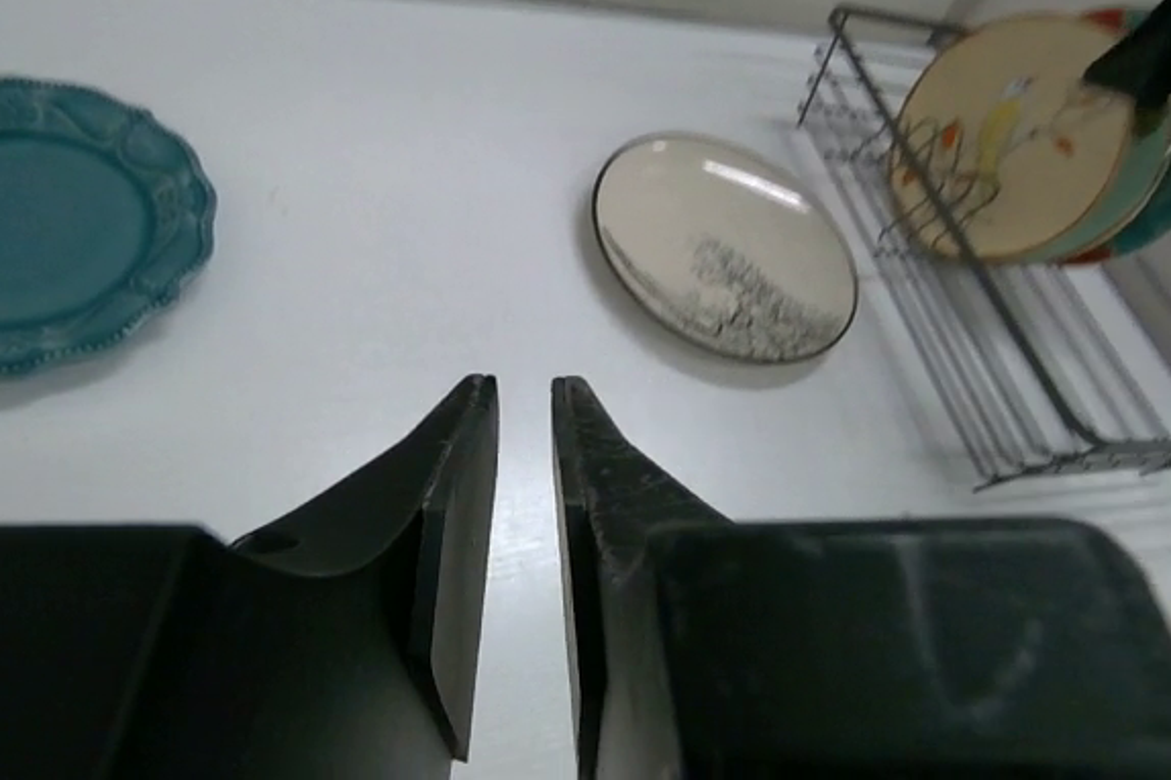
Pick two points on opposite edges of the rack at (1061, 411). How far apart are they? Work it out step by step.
Physical size ~ 40.5 cm
Edges: (830, 16), (1094, 472)
Size in pixels = sqrt((1094 - 830)**2 + (472 - 16)**2) = 527 px
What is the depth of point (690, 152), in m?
0.642
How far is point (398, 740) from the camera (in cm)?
7.2
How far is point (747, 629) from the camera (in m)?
0.031
